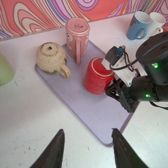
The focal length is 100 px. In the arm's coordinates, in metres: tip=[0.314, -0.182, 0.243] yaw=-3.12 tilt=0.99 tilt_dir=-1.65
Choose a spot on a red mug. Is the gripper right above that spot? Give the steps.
Red mug: at (96, 78)
Where the gripper would land: (76, 138)
Offset right in the image: about 0.045 m
Offset up in the image: about 0.135 m
Image right, in the arm's axes = (cos(yaw), sin(yaw)) = (cos(-3.12), sin(-3.12)) = (-1.000, -0.022)
Image up, in the arm's axes = (-sin(yaw), cos(yaw)) = (0.022, -1.000)
Move = offset right * image right + offset up * image up = 0.045 * (-1.000, -0.022) + 0.135 * (0.022, -1.000) = (-0.042, -0.136) m
Target = tip + move = (0.314, -0.182) + (-0.042, -0.136) = (0.272, -0.318) m
Distance to move = sqrt((-0.042)^2 + (-0.136)^2) = 0.142 m
Lined up (within 0.02 m)? 0.142 >= 0.02, so no
